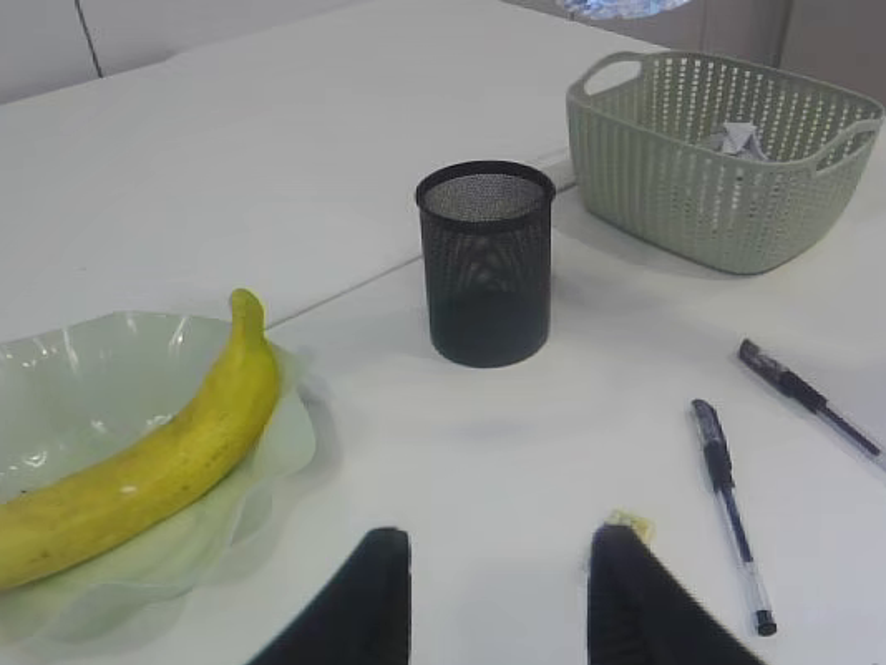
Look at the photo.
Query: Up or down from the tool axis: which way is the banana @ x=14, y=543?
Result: down
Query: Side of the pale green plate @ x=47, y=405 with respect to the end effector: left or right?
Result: left
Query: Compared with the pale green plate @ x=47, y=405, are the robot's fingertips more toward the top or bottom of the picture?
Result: bottom
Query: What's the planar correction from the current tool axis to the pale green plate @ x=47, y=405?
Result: left by 24.6 cm, then down by 10.8 cm
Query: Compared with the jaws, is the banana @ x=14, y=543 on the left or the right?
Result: left
